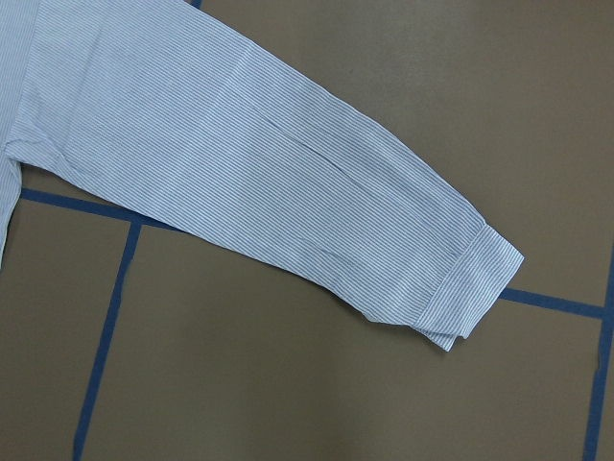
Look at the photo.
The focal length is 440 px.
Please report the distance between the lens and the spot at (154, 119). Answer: 39.8 centimeters.
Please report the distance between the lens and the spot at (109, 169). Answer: 39.5 centimeters.
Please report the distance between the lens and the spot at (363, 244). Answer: 37.3 centimeters.
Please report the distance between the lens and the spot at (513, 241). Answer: 36.8 centimeters.
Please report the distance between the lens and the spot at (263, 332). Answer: 37.1 centimeters.
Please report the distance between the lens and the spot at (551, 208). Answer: 36.9 centimeters.
